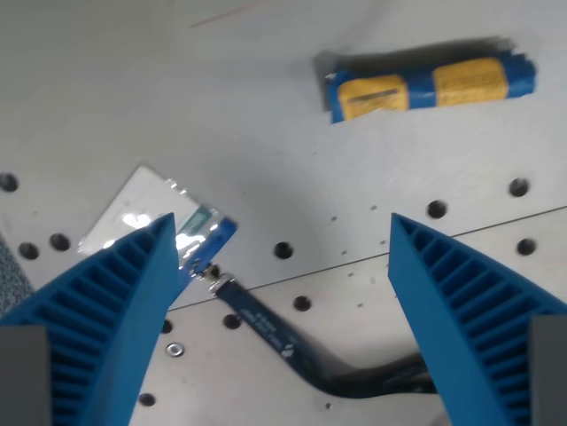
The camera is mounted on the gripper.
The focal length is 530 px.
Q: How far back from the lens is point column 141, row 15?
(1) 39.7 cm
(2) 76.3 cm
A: 1
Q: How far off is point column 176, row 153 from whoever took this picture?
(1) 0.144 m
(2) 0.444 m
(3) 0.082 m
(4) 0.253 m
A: 2
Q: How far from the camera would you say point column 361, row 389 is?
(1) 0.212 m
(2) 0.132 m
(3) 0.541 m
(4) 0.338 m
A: 3
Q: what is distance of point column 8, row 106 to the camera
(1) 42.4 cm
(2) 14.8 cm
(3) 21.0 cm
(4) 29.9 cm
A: 1
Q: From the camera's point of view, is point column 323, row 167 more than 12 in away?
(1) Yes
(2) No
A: 1
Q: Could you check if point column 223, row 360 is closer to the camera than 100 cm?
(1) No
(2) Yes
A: 2
